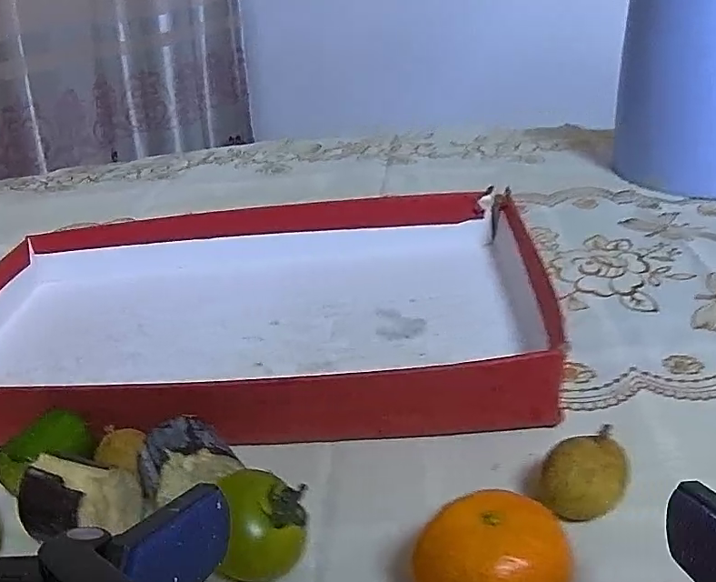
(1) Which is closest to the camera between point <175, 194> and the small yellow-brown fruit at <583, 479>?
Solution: the small yellow-brown fruit at <583, 479>
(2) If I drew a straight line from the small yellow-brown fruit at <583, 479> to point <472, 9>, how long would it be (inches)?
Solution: 42.8 inches
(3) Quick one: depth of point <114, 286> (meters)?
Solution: 0.406 meters
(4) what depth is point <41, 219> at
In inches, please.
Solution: 22.8 inches
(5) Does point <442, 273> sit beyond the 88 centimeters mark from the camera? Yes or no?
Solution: no
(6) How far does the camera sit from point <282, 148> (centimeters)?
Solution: 69.8 centimeters
